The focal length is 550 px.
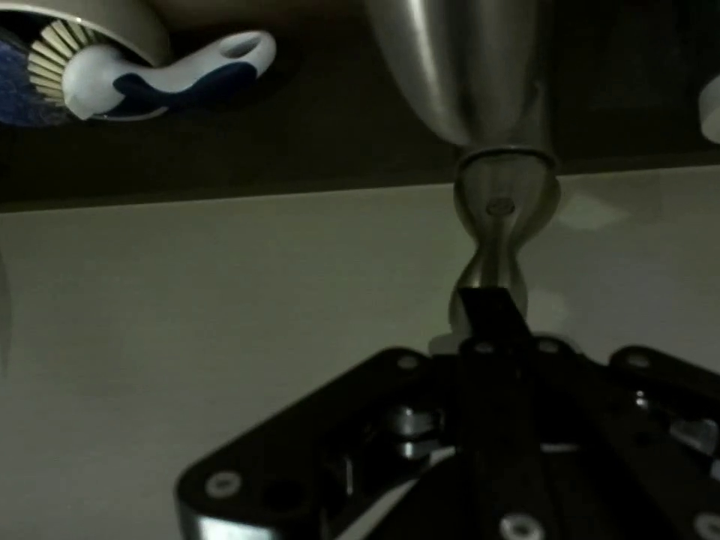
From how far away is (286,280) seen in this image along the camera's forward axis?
15.65 inches

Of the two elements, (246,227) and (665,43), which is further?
(246,227)

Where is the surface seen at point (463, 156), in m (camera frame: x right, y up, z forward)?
(0.048, 0.052, 0.252)

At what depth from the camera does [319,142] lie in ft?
1.288

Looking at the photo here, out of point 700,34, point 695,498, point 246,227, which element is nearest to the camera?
point 695,498

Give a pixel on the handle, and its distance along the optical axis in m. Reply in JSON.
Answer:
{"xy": [505, 195], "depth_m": 0.237}

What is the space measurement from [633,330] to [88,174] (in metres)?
0.420

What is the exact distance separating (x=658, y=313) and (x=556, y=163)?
13.1 cm

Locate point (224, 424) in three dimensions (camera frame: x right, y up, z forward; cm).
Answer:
(-9.3, -10.7, 38.6)

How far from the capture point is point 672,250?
1.055ft

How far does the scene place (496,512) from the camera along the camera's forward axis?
7.0cm

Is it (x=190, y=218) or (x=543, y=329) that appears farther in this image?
(x=190, y=218)

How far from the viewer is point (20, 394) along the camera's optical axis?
44.7 centimetres

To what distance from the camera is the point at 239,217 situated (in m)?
0.422

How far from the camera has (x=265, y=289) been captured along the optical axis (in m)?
0.401

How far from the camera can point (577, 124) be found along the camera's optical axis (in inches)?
13.23

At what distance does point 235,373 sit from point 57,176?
0.757 feet

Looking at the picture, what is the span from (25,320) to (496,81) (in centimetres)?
46.7
